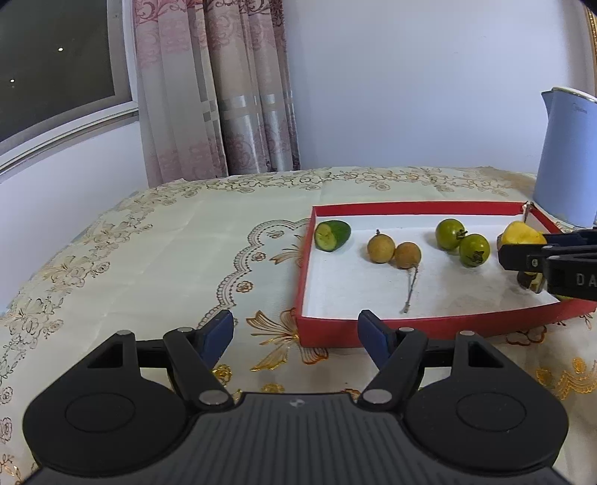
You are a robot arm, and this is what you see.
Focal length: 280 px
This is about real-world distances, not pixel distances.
The estimated distance from pixel column 514, row 109 to pixel column 152, row 244 is 122.6 centimetres.
In terms of distance to the camera, between pixel column 152, row 244 and pixel column 211, row 379 the larger belongs to pixel column 152, row 244.
A straight line from pixel column 488, row 144 to pixel column 490, row 286 would be 97.2 centimetres long.
From the lens, pixel column 490, row 286 is about 22.8 centimetres away.
